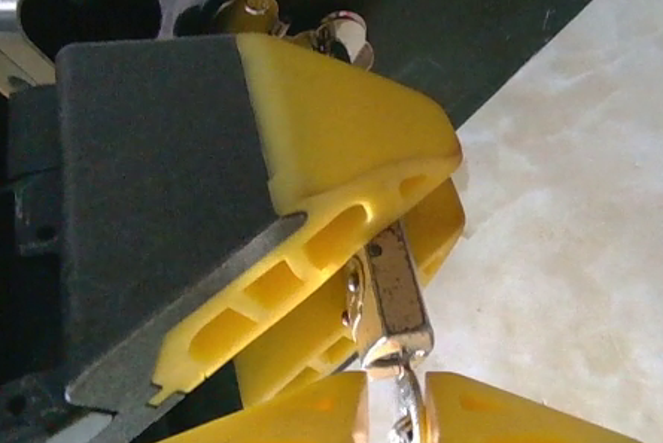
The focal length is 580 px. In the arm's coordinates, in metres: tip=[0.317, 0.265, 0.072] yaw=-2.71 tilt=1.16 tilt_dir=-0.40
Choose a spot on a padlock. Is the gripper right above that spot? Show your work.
Padlock: pixel (394, 293)
Where the gripper would land: (635, 380)
Offset right in the picture ≈ 0.002 m
Offset up in the picture ≈ 0.017 m
Picture right, in the arm's axes = (cos(yaw), sin(yaw)) = (cos(-2.71), sin(-2.71)) = (-0.908, -0.418)
Picture up, in the arm's axes = (-sin(yaw), cos(yaw)) = (0.418, -0.908)
Move = offset right * picture right + offset up * picture up = 0.002 * (-0.908, -0.418) + 0.017 * (0.418, -0.908) = (0.005, -0.016) m
Target = tip + move = (0.317, 0.265) + (0.005, -0.016) = (0.322, 0.249) m
Distance to move = sqrt(0.005^2 + (-0.016)^2) = 0.017 m
Lined up (within 0.02 m)? 0.017 < 0.02, so yes
